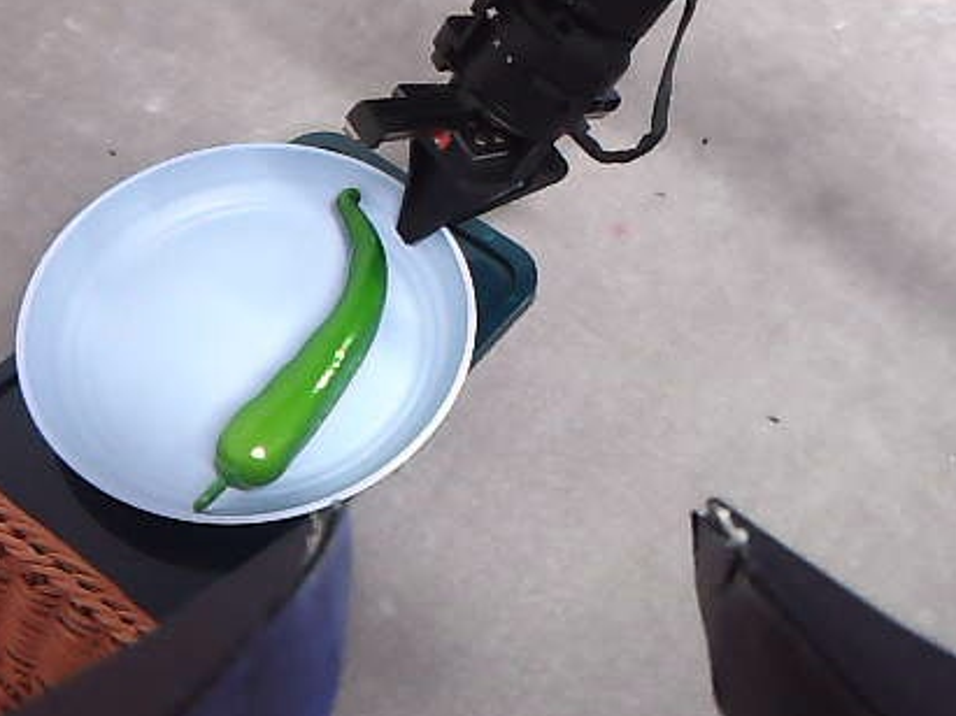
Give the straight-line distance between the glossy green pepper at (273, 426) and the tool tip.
337 millimetres.

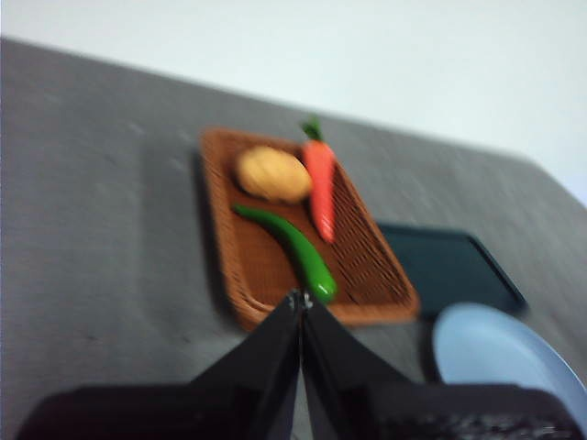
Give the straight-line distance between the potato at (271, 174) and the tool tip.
375 millimetres.

